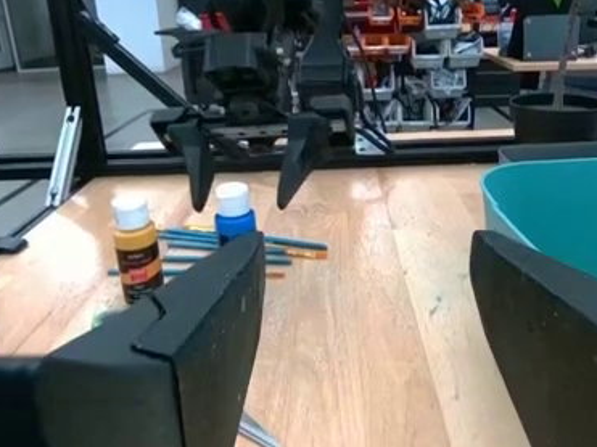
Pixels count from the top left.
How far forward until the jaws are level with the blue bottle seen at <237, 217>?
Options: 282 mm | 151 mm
282 mm
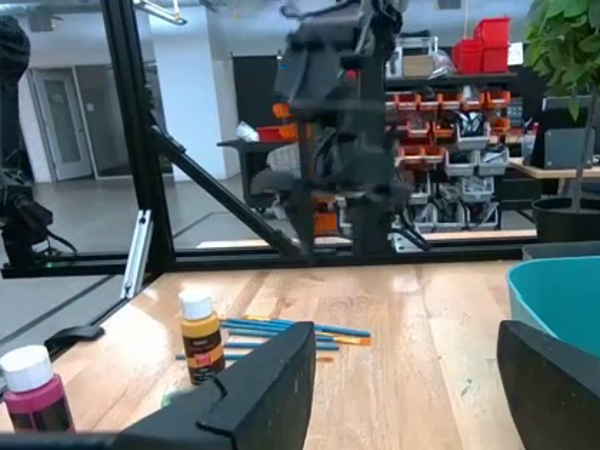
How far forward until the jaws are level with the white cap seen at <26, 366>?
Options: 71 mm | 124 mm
124 mm
